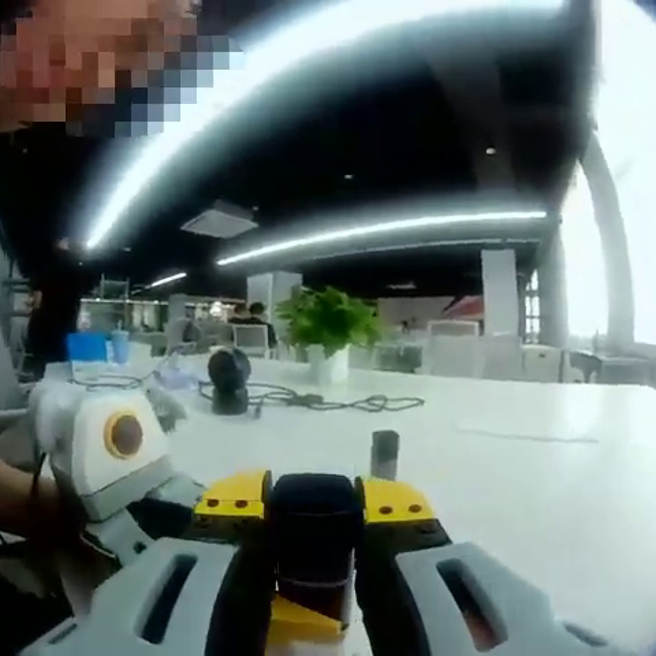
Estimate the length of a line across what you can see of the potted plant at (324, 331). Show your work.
Real size ~ 24.9 cm
Opposite edges: (301, 348), (366, 302)
Size in pixels = sqrt((366 - 301)**2 + (348 - 302)**2) = 80 px
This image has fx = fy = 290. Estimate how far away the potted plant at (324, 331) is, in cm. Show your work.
Depth = focal length * real size / size in pixels = 290 * 24.9 / 80 = 90.3 cm
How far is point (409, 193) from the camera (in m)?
2.99
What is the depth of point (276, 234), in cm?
421.7
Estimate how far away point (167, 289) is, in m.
4.76
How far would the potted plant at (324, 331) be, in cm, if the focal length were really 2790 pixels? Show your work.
Depth = focal length * real size / size in pixels = 2790 * 24.9 / 80 = 868.4 cm
